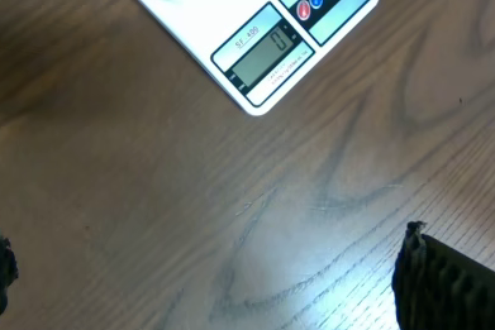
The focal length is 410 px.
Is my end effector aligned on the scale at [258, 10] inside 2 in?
yes
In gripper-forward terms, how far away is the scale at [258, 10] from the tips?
Approximately 256 mm.
